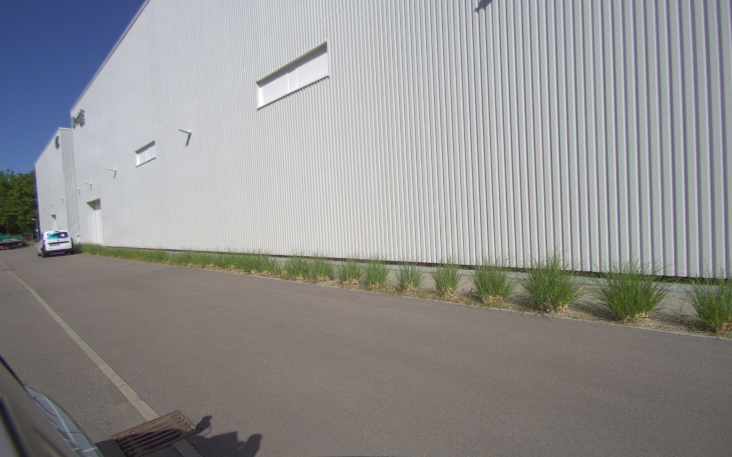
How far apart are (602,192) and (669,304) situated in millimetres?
2845

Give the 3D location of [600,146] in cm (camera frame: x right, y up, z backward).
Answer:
(415, 135, -656)

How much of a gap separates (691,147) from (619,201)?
1.21 m

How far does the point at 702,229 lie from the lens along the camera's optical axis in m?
5.75

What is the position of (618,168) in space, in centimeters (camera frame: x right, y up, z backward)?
(439, 98, -646)

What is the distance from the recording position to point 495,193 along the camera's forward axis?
802 centimetres

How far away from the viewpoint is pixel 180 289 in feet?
30.5

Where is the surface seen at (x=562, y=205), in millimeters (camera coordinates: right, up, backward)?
(3750, 393, -7073)

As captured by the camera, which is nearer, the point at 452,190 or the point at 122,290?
the point at 452,190

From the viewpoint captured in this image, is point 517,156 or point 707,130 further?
point 517,156

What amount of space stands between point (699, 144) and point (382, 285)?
5.39 metres

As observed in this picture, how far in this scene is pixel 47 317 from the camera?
23.9 ft

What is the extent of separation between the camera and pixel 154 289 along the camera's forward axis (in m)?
9.65

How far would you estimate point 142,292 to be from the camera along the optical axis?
9229 millimetres

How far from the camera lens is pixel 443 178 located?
8.82 m

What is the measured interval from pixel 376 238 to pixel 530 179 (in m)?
4.31

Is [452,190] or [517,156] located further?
[452,190]

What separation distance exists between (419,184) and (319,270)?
3175 millimetres

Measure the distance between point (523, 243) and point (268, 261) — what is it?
6.21 meters

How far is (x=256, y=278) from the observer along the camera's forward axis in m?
9.96

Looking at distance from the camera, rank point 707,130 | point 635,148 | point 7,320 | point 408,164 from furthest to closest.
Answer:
point 408,164
point 7,320
point 635,148
point 707,130

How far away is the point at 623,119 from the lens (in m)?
6.32

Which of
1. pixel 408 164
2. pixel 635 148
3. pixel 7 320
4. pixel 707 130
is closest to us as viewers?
pixel 707 130
